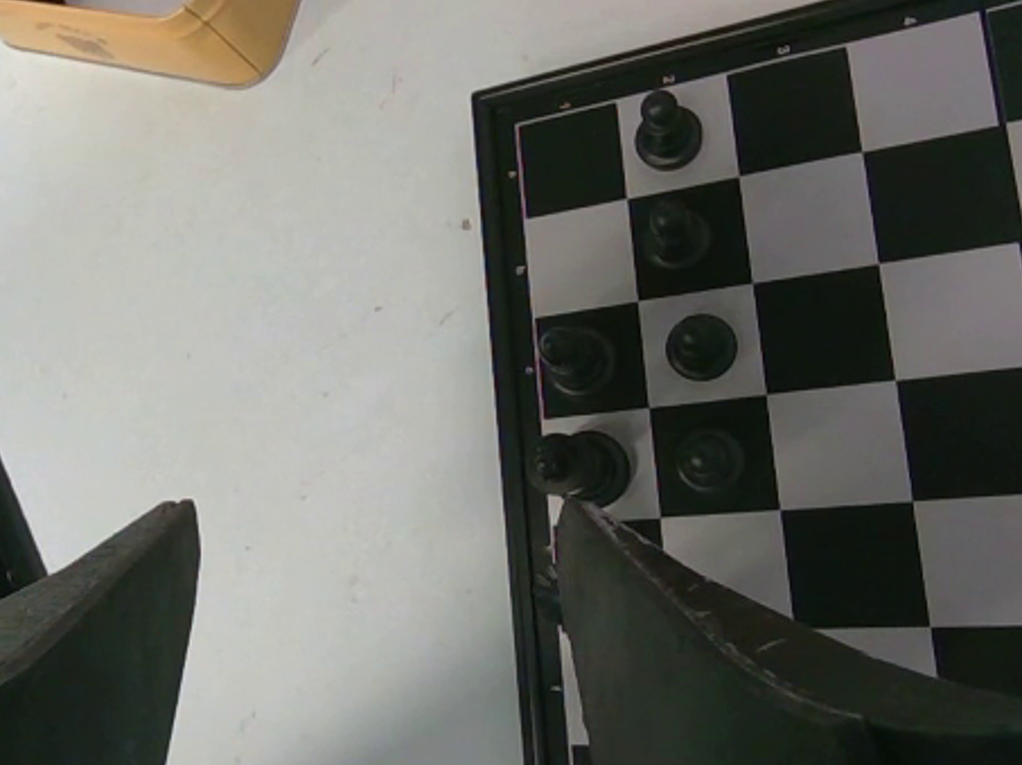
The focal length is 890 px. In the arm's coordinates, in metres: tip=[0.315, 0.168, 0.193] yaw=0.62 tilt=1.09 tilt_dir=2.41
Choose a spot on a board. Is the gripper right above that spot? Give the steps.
Board: at (892, 177)
Spot straight below the gripper: (572, 540)
Error right in the image ≈ 0.105 m
Error up in the image ≈ 0.106 m
Image right, in the arm's axes = (cos(yaw), sin(yaw)) = (cos(0.62), sin(0.62)) = (0.814, 0.581)
Image up, in the arm's axes = (-sin(yaw), cos(yaw)) = (-0.581, 0.814)
Move = error right × image right + error up × image up = 0.105 × (0.814, 0.581) + 0.106 × (-0.581, 0.814) = (0.024, 0.147) m
Target = tip + move = (0.315, 0.168) + (0.024, 0.147) = (0.339, 0.315) m
Distance to move = √(0.024² + 0.147²) = 0.149 m
Lined up (within 0.02 m)? 0.149 ≥ 0.02, so no
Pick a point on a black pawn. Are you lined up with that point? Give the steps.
Black pawn: at (671, 134)
Spot straight below the gripper: (572, 540)
Error right in the image ≈ 0.043 m
Error up in the image ≈ 0.128 m
Image right, in the arm's axes = (cos(yaw), sin(yaw)) = (cos(0.62), sin(0.62)) = (0.814, 0.581)
Image up, in the arm's axes = (-sin(yaw), cos(yaw)) = (-0.581, 0.814)
Move = error right × image right + error up × image up = 0.043 × (0.814, 0.581) + 0.128 × (-0.581, 0.814) = (-0.039, 0.129) m
Target = tip + move = (0.315, 0.168) + (-0.039, 0.129) = (0.276, 0.297) m
Distance to move = √((-0.039)² + 0.129²) = 0.135 m
Lined up (within 0.02 m)? 0.135 ≥ 0.02, so no
